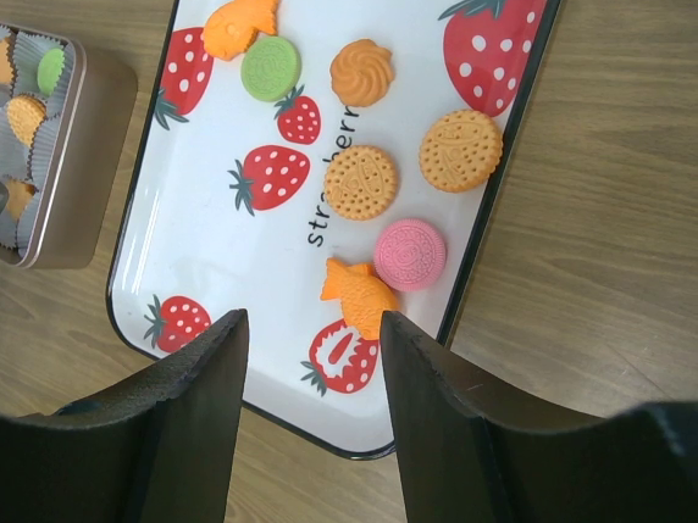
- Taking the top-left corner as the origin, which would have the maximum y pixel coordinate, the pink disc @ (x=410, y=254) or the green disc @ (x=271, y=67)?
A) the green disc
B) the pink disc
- B) the pink disc
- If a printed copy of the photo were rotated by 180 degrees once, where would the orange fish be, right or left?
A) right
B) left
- A) right
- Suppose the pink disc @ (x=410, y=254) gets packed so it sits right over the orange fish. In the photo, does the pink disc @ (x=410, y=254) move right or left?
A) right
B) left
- B) left
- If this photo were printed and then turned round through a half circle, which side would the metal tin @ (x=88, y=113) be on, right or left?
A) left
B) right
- B) right
